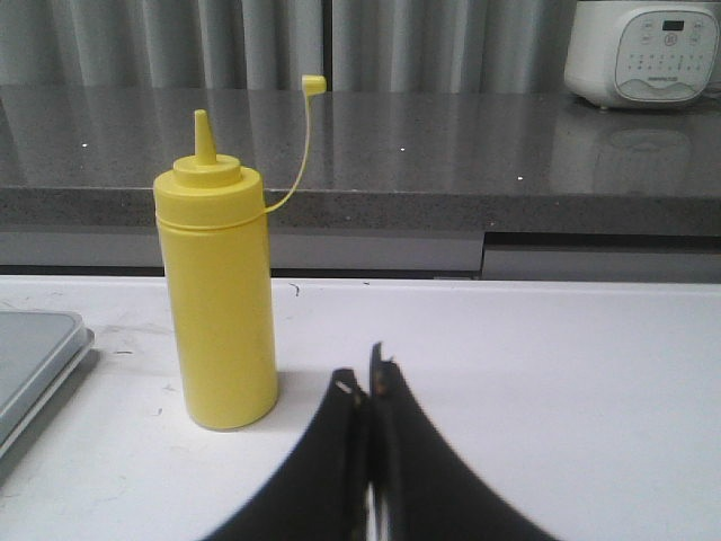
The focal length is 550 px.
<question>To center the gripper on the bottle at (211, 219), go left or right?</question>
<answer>That's left.</answer>
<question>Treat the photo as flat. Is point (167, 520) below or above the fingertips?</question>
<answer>In the photo, point (167, 520) is below the fingertips.</answer>
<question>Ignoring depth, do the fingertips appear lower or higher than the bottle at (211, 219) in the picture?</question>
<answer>The fingertips are lower in the picture.</answer>
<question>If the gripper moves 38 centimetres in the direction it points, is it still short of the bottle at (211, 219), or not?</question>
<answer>No.</answer>
